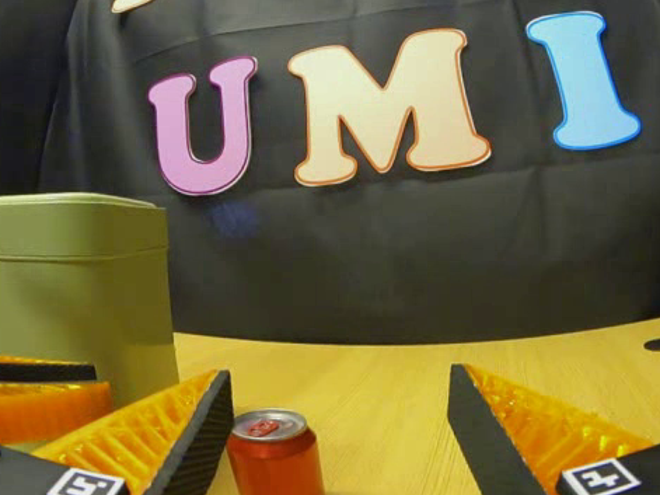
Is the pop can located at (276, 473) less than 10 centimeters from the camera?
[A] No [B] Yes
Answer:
A
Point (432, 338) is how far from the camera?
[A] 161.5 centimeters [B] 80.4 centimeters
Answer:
B
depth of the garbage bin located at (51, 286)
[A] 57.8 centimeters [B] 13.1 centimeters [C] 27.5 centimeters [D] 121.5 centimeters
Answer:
C
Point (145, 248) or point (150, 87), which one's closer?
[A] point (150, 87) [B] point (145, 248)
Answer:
B
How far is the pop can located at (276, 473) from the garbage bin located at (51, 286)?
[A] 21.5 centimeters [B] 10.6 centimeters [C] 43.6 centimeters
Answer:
A
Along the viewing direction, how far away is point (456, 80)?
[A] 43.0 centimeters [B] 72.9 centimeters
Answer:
B
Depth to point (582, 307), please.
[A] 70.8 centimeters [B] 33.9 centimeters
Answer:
A
